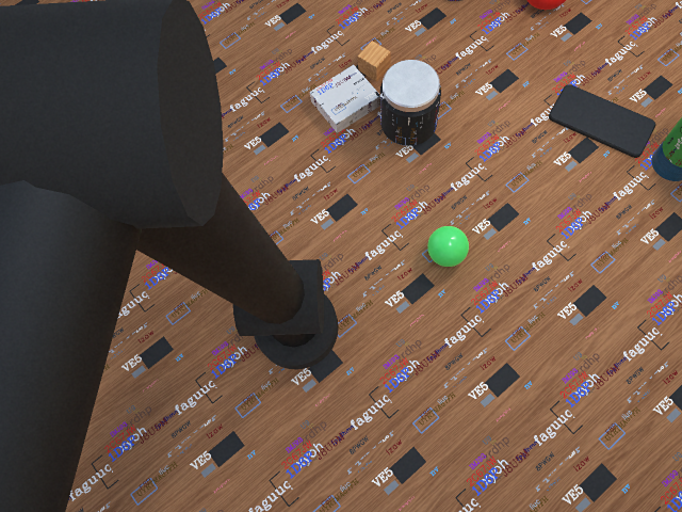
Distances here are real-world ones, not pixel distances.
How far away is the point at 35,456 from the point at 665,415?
0.788 meters

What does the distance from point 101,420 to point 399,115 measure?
58.1cm

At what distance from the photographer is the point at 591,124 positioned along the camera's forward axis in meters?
0.951

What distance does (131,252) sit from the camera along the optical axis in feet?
0.839

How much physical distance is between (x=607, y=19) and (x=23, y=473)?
1072mm

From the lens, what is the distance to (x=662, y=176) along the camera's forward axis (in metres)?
0.919

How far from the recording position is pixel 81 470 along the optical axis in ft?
2.728

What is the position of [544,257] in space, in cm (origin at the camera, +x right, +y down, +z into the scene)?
(28.7, 0.2, 89.0)

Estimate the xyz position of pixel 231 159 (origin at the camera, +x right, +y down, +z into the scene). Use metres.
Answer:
(-0.169, -0.149, 0.981)

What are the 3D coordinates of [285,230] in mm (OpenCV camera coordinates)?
(-82, -37, 932)

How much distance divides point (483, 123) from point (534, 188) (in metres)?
0.132

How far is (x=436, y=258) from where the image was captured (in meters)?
0.863

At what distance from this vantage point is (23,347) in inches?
8.80

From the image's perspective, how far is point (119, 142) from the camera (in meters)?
0.211

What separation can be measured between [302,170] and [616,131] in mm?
477

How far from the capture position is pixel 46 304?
225mm

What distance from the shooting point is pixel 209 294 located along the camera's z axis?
90.5 centimetres
